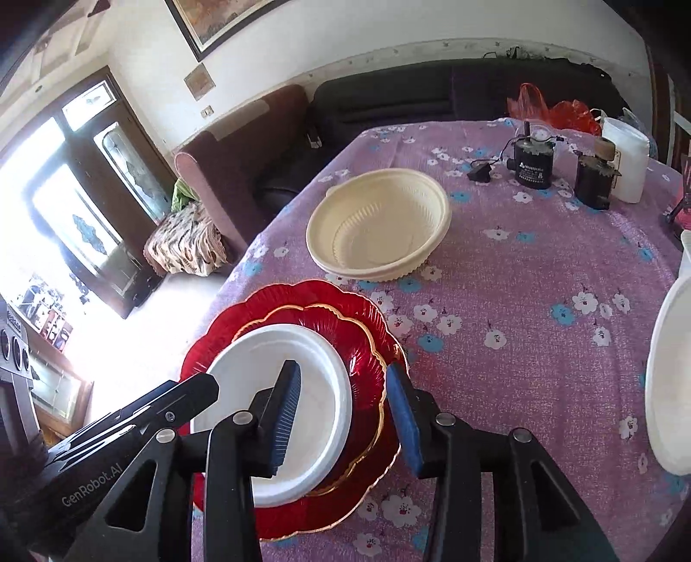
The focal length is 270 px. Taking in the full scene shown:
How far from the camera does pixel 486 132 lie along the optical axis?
392mm

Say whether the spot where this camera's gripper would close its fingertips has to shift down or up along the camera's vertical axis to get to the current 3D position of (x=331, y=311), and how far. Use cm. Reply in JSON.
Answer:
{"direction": "up", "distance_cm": 2.6}

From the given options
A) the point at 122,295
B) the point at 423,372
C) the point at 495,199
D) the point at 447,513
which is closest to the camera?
the point at 447,513

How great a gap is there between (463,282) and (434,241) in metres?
0.053

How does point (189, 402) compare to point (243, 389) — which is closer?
point (189, 402)

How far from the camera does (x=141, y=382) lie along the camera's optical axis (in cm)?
146.2

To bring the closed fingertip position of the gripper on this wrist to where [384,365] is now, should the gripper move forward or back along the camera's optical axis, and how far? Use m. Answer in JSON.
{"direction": "forward", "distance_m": 0.041}

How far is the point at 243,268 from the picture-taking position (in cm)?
34.2

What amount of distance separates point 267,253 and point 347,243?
0.112 metres

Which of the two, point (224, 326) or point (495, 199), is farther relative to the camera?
point (495, 199)

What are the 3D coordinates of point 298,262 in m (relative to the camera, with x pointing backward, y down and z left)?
(-0.314, -0.044, 0.051)

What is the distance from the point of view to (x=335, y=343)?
0.692ft

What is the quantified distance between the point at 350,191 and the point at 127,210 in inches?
120.76

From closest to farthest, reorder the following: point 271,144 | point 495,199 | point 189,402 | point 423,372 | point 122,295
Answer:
point 189,402
point 423,372
point 495,199
point 271,144
point 122,295

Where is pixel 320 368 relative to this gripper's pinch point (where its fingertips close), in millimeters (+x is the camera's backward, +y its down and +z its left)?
(-46, 11, 15)

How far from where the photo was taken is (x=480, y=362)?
0.177m

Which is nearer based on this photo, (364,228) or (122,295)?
(364,228)

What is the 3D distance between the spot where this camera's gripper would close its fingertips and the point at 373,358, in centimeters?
5.6

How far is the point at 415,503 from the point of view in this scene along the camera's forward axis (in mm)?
131

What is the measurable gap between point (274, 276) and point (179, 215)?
233.5 centimetres

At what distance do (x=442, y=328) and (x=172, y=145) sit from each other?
338.8cm

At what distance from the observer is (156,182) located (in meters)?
2.352

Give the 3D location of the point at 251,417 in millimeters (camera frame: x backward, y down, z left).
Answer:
(-77, 39, 30)

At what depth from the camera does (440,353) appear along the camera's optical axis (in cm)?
19.2

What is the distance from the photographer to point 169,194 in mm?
2542

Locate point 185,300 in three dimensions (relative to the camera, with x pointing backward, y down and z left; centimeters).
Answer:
(-185.0, 1.7, 123.0)

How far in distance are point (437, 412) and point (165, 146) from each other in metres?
3.547
